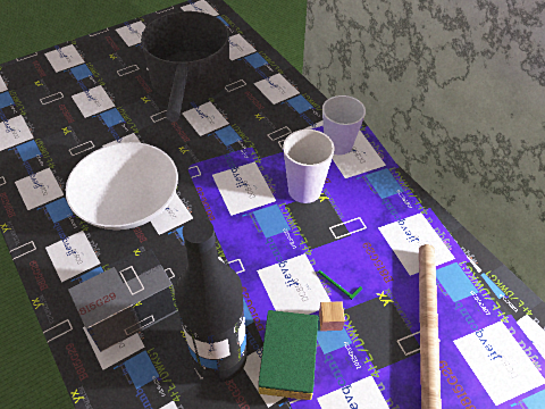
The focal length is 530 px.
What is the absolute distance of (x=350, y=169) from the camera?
959 millimetres

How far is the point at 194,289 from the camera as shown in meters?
0.552

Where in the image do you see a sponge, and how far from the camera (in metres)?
[288,355], 0.707 metres

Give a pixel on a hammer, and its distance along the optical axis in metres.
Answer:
[430,385], 0.691 metres

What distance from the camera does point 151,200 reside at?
0.905 meters

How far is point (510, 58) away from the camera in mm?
1030

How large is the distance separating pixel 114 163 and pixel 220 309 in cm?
46.7

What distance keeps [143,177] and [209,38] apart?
0.372m

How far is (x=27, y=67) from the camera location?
1.132m

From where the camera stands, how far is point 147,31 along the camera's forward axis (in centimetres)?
106.3

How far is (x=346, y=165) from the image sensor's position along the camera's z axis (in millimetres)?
966

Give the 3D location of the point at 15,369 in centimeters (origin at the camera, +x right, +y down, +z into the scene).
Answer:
(-70.7, 45.4, 144.0)

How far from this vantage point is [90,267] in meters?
0.826

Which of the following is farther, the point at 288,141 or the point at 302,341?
the point at 288,141

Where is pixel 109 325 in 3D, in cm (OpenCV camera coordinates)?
(-21.8, 16.2, 70.4)

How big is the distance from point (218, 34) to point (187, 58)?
9.0cm

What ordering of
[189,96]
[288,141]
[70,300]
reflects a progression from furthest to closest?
[189,96], [288,141], [70,300]

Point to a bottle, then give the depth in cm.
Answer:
[210, 307], 56.2 cm

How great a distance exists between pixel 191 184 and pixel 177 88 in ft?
0.548

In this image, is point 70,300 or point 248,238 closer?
point 70,300

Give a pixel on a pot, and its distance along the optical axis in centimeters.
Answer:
[186,46], 115.5 centimeters
